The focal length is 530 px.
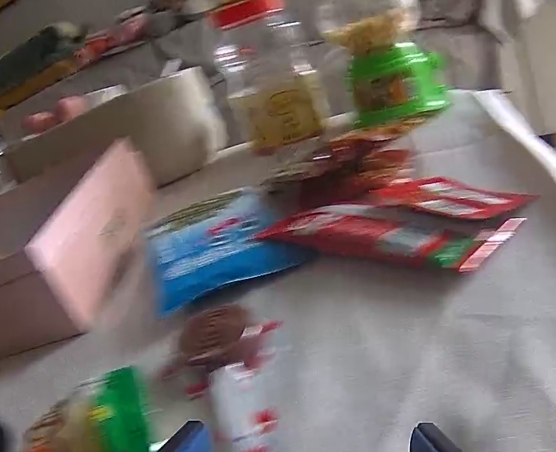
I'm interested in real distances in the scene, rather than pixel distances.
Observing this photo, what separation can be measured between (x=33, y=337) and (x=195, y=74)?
32.2 centimetres

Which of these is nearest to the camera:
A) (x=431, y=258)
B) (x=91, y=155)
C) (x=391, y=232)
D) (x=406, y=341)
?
(x=406, y=341)

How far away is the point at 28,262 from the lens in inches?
11.71

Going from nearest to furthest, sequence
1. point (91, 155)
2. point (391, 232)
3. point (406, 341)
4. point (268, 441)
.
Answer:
point (268, 441), point (406, 341), point (391, 232), point (91, 155)

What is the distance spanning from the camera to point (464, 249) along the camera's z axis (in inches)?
9.30

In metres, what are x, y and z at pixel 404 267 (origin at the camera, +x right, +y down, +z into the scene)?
(0.061, 0.019, 0.252)

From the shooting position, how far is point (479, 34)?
1411 millimetres

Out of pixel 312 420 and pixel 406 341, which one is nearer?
pixel 312 420

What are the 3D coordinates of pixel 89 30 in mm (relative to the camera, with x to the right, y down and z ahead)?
(-897, -959, 2339)

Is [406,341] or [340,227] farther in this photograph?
[340,227]

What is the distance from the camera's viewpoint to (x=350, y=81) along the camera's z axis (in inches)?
18.69

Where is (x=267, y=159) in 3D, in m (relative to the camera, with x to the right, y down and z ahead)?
(-0.009, -0.060, 0.483)

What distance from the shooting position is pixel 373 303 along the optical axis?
23.5 cm

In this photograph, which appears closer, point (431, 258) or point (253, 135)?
point (431, 258)

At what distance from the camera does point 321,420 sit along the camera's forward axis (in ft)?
0.600

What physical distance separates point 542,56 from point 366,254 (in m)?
1.478

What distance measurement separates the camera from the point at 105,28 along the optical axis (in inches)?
91.33

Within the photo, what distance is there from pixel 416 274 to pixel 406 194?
0.066 meters

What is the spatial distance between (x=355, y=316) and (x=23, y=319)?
217mm

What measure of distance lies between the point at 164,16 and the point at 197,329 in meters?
2.121

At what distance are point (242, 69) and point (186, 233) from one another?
20.2 centimetres

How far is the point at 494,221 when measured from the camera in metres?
0.256

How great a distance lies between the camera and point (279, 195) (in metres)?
0.377
